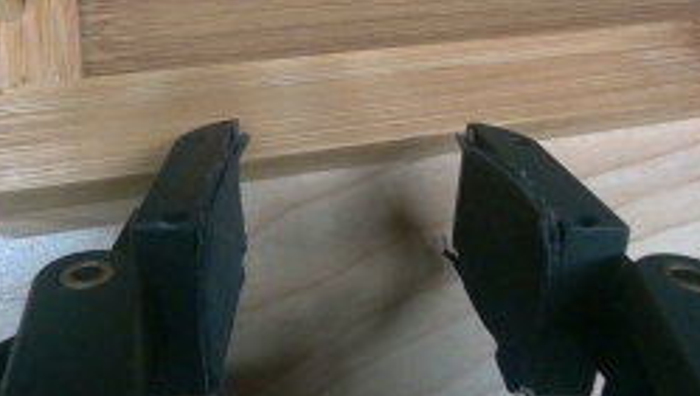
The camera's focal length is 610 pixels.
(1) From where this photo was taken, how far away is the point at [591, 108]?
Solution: 126 mm
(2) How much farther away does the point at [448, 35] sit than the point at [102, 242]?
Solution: 29 mm
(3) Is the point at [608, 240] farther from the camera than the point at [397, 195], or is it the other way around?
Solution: the point at [397, 195]
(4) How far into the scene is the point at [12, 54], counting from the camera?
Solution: 103 mm
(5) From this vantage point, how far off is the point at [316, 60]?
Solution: 116 mm
